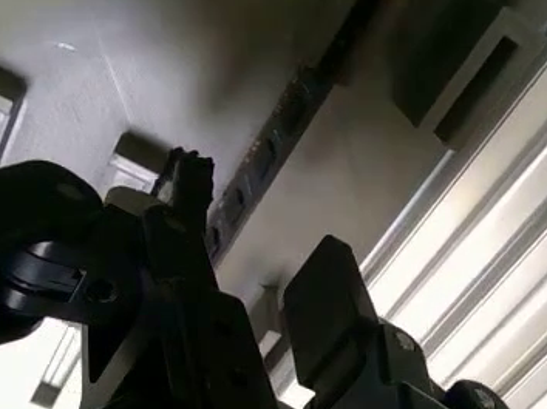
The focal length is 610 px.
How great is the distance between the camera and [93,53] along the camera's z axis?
0.561 feet

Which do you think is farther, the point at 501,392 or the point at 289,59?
the point at 501,392

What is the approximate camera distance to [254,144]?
7.32 inches

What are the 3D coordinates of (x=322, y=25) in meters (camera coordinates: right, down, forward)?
(0.012, -0.043, 0.154)

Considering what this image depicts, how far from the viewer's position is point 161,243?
105 mm

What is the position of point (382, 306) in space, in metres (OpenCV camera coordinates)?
(0.040, 0.038, 0.225)

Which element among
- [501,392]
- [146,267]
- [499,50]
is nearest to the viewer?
[146,267]

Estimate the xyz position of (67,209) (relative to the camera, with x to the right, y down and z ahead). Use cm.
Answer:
(-3.4, 0.1, 9.9)

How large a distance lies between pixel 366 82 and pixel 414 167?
3.2cm

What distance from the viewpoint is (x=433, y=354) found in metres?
0.24

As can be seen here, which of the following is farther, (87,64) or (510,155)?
(510,155)

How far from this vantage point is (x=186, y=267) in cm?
10.2

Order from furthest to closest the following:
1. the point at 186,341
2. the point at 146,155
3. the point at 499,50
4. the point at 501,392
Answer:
the point at 501,392 → the point at 146,155 → the point at 499,50 → the point at 186,341

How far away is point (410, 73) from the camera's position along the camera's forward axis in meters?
0.18

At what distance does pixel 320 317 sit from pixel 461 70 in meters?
0.07

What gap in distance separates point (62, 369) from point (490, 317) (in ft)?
0.54

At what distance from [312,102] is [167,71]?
0.04 m

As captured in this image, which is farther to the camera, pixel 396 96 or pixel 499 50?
pixel 396 96

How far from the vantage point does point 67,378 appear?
23.2 centimetres

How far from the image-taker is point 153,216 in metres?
0.11

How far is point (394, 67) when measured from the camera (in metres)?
0.18

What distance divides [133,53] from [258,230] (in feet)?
0.22

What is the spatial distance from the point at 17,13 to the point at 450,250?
0.511ft
